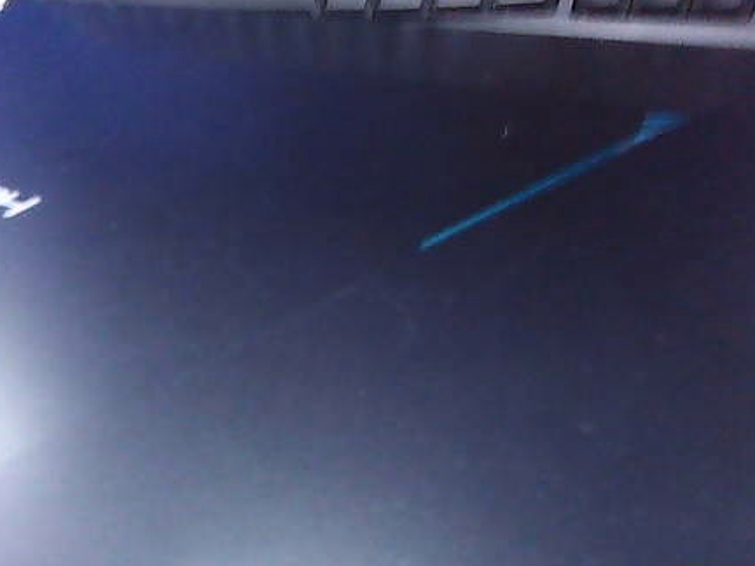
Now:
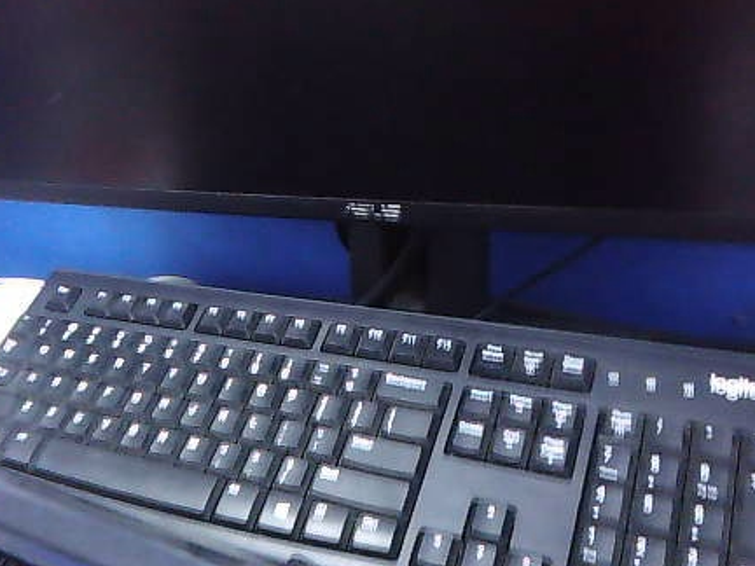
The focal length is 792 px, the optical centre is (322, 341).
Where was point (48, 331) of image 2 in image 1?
out of view
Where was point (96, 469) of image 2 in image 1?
out of view
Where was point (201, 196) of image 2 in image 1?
out of view
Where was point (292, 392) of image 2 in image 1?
out of view
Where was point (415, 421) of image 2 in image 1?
out of view
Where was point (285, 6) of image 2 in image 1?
out of view
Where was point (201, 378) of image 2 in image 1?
out of view
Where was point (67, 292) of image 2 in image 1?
out of view
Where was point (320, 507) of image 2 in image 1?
out of view
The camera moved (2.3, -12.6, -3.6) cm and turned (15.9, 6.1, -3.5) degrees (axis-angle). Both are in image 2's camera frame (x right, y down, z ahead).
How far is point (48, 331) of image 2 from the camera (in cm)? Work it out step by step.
Match in image 1: out of view, so can't triangulate
Depth ≈ 49.4 cm
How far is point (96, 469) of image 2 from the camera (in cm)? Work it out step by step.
Match in image 1: out of view, so can't triangulate
Depth ≈ 41.7 cm
